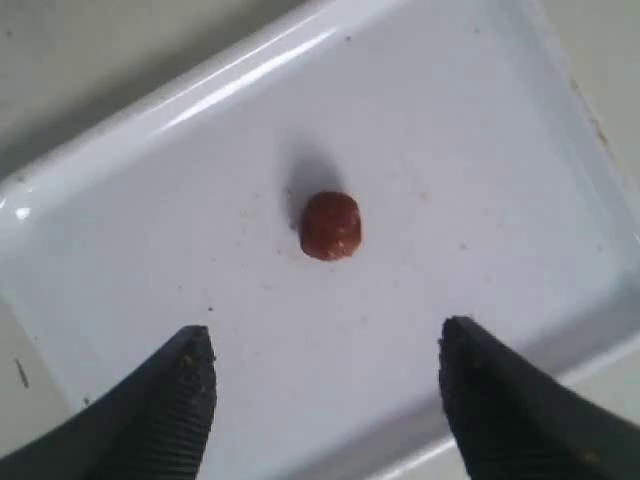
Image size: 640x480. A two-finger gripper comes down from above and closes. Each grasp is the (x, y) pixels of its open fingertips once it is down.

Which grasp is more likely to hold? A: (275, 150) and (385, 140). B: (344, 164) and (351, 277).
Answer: B

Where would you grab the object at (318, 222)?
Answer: [[276, 223], [384, 223]]

